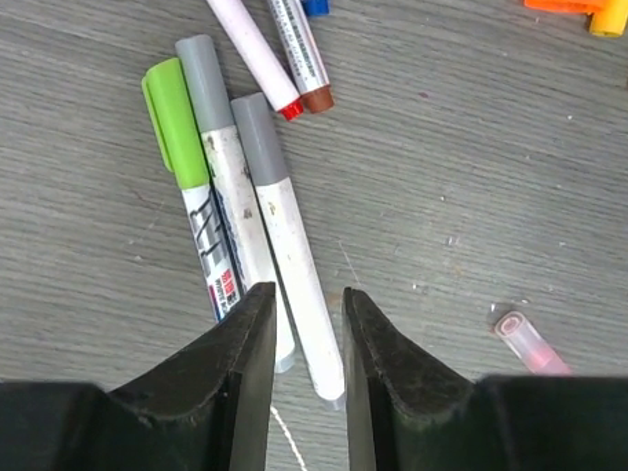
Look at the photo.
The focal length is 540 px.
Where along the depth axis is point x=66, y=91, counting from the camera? 18.1 centimeters
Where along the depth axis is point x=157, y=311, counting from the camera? 20.3 centimeters
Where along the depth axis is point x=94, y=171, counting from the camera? 18.8 centimeters
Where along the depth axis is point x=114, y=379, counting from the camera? 20.8 centimeters
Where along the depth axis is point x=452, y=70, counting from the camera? 19.2 centimeters
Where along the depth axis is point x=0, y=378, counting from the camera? 20.3 centimeters
